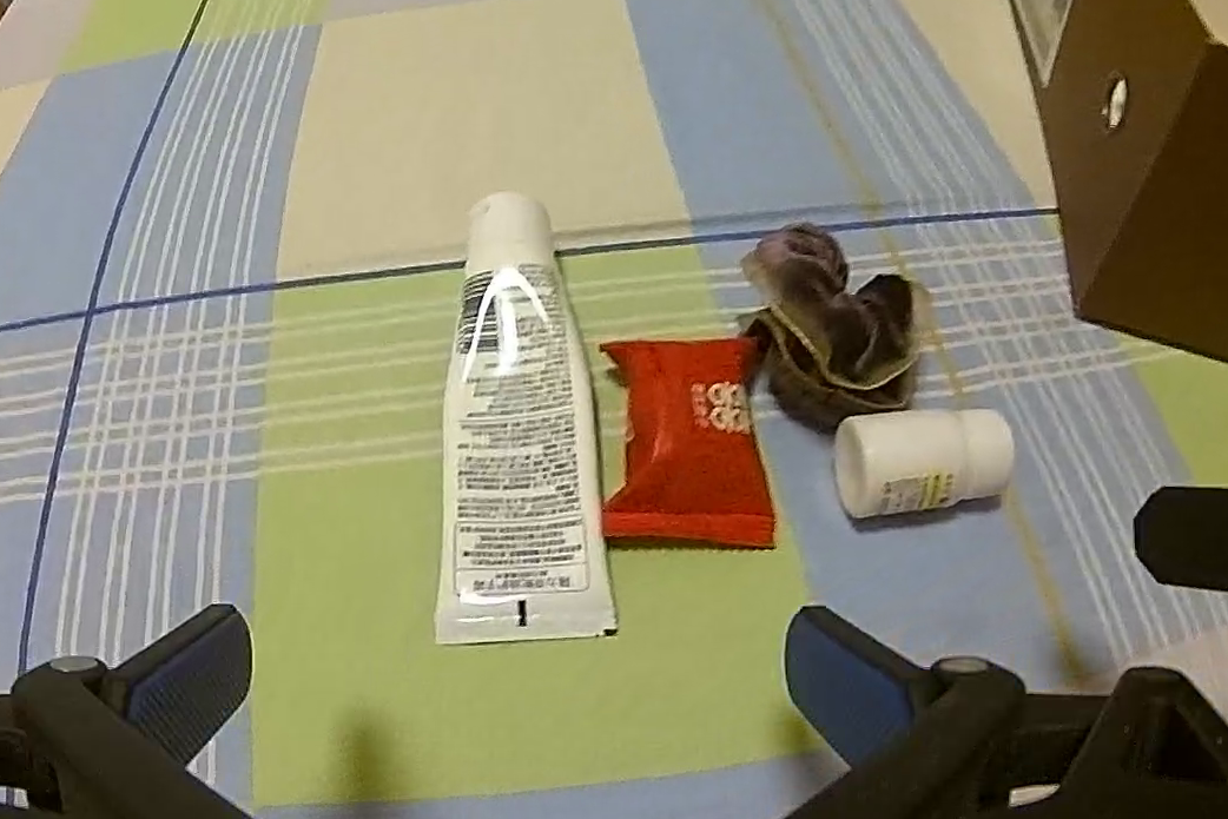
Q: Listing the small white bottle at (x=893, y=463) and the white tube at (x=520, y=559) by position from left to right, someone accidentally reversed the order. Which ended up last, the small white bottle at (x=893, y=463) or the white tube?
A: the white tube
Q: Consider two statements: the red packet at (x=697, y=479) is to the right of the small white bottle at (x=893, y=463), and the red packet at (x=697, y=479) is to the left of the small white bottle at (x=893, y=463). Which statement fails, the second claim or the first claim?
A: the first claim
